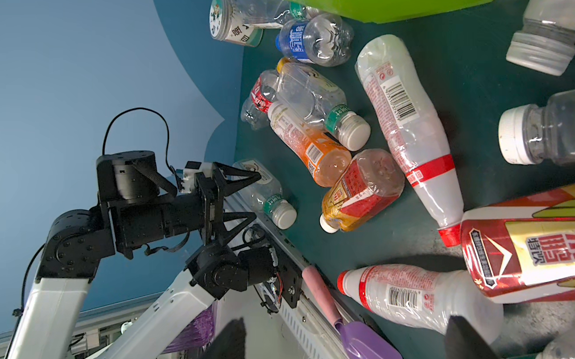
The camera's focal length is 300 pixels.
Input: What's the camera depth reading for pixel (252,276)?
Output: 55.3 cm.
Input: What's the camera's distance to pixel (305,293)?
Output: 53.0 cm.
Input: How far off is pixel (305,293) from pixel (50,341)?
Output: 32.7 cm.
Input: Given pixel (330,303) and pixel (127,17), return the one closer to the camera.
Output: Pixel (330,303).
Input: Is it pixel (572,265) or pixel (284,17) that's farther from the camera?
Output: Pixel (284,17).
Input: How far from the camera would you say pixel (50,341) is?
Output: 42.1 cm.
